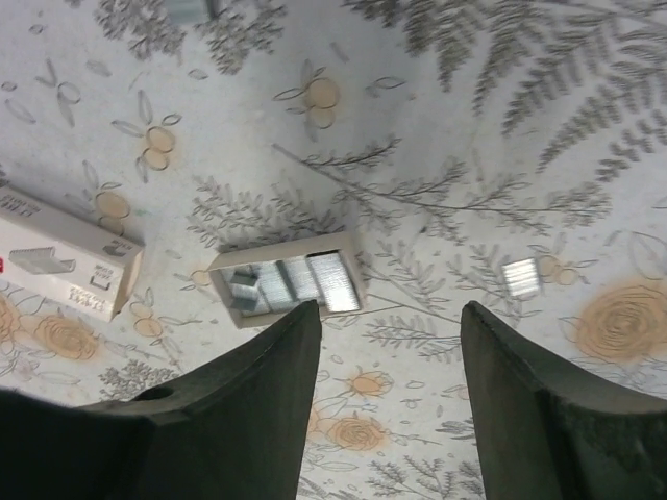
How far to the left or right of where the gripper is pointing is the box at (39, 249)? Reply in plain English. That's 129 mm to the left.
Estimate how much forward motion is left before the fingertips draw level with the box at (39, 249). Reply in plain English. That'd be 25 mm.
